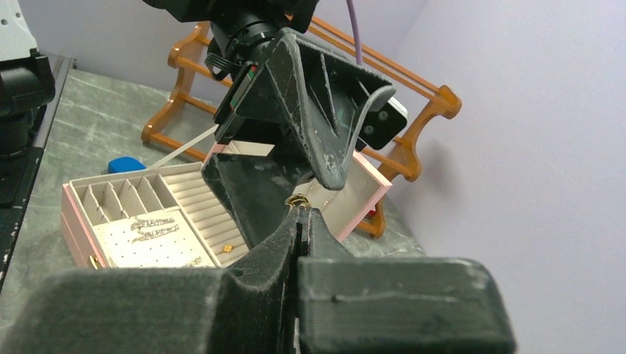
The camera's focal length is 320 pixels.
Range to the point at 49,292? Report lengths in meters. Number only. 0.033
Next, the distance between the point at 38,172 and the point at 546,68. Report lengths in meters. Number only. 0.840
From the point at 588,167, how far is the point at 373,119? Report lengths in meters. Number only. 0.464
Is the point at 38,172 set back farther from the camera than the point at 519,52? nope
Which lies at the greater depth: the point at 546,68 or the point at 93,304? point at 546,68
